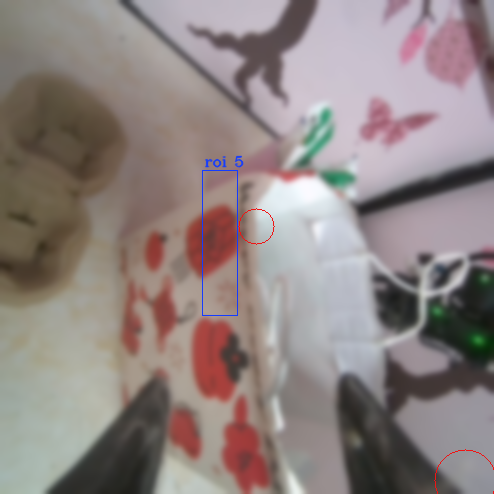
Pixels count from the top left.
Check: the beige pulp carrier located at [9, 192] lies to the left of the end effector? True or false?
true
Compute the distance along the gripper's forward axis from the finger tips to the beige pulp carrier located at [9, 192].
18.0 centimetres
